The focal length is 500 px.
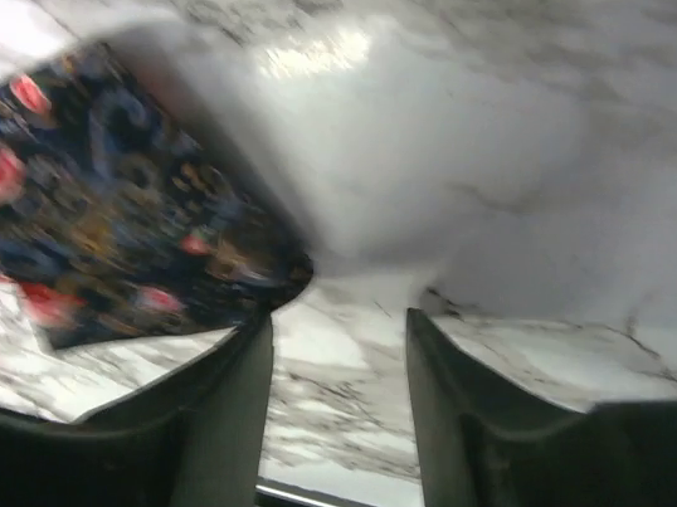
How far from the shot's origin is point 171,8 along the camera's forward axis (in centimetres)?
11.0

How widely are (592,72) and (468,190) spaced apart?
0.037m

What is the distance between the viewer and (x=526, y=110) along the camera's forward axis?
97mm

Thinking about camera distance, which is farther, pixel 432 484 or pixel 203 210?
pixel 203 210

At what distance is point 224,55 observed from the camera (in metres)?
0.114

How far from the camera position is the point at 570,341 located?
0.454ft

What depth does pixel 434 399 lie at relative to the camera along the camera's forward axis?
0.097 metres

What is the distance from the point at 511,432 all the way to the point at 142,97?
0.114 meters

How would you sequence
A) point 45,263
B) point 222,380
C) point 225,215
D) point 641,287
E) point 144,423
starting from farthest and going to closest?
point 45,263
point 225,215
point 641,287
point 222,380
point 144,423

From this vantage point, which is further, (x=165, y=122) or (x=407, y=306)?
(x=407, y=306)

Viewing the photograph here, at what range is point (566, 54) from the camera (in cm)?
8.7

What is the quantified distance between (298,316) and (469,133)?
0.097 meters

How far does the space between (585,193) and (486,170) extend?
0.86 inches

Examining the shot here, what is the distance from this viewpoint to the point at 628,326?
126 mm

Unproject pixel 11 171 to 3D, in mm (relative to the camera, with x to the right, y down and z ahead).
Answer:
(-92, -23, 143)

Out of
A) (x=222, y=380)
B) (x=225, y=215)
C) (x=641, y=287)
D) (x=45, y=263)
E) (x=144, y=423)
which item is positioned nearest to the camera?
(x=144, y=423)

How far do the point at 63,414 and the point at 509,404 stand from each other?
1.338 ft

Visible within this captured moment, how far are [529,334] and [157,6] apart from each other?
0.128 metres

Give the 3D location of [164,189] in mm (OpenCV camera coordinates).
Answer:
(-47, -17, 136)

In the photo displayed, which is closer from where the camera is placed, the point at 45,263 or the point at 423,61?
the point at 423,61

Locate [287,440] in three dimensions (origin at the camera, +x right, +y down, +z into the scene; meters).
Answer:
(-0.028, 0.102, 0.269)

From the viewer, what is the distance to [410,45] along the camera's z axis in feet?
0.317

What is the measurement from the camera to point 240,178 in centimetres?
13.9
